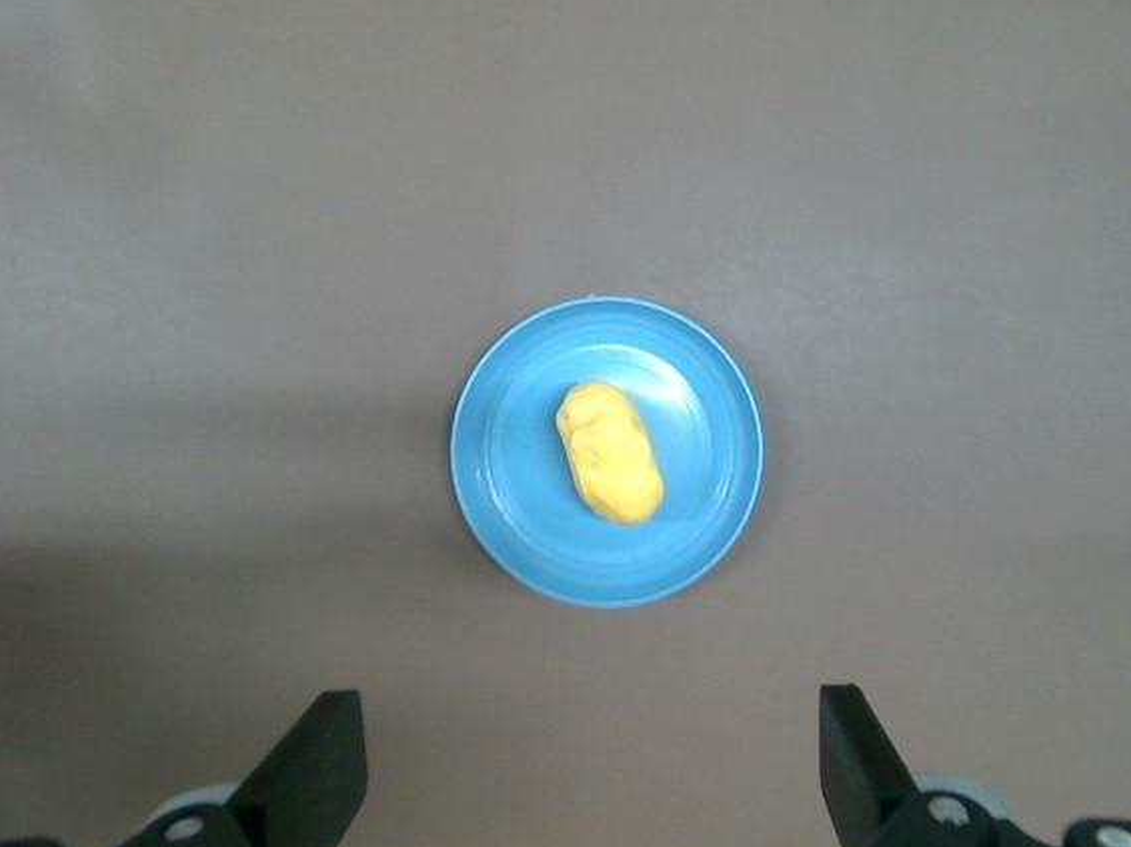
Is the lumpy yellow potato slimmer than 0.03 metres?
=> Nope.
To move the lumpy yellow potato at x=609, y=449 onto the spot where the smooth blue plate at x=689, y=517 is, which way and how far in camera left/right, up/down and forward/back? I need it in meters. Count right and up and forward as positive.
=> [+0.050, -0.047, +0.054]
